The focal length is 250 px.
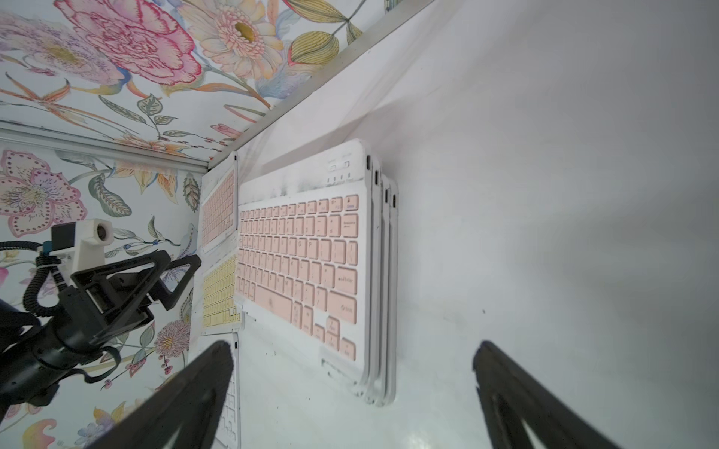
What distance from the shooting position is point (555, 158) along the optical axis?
11.5 centimetres

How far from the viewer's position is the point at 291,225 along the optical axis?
8.79 inches

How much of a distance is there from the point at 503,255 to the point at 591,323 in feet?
0.13

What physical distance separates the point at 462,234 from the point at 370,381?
100 mm

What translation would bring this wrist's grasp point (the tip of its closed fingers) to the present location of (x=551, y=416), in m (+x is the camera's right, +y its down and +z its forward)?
(0.049, -0.004, -0.033)

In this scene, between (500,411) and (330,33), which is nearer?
(500,411)

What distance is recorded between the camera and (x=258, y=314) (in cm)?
26.8

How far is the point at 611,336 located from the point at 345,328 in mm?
128

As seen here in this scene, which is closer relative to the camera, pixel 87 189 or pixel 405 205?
pixel 405 205

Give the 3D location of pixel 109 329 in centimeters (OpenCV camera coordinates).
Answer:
(-23.6, 10.4, 24.5)

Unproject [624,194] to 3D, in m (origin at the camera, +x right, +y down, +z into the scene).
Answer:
(0.107, -0.007, 0.098)

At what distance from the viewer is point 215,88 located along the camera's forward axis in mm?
371

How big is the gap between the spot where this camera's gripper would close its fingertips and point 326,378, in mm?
153

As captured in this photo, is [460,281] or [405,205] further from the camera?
[405,205]

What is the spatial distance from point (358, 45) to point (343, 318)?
245mm

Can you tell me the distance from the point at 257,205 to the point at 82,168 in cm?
60.1

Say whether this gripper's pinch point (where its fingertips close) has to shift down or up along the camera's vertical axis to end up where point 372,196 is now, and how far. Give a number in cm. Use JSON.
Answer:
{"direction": "up", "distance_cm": 6.2}

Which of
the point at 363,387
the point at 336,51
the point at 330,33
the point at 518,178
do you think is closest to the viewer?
the point at 518,178

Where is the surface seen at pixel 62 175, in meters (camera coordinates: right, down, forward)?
(-0.647, -0.083, 0.561)

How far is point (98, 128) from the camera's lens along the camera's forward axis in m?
0.52

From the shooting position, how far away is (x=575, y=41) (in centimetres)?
11.3

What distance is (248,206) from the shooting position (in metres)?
0.31

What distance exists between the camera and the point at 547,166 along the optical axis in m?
0.12

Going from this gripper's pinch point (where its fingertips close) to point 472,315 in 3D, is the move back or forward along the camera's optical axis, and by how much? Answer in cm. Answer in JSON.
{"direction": "forward", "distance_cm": 4.1}

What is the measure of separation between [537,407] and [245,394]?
0.39 metres

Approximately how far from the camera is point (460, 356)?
0.14 meters

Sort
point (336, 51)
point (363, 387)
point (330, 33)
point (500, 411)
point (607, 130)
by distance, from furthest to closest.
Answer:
point (336, 51) > point (330, 33) > point (363, 387) > point (607, 130) > point (500, 411)
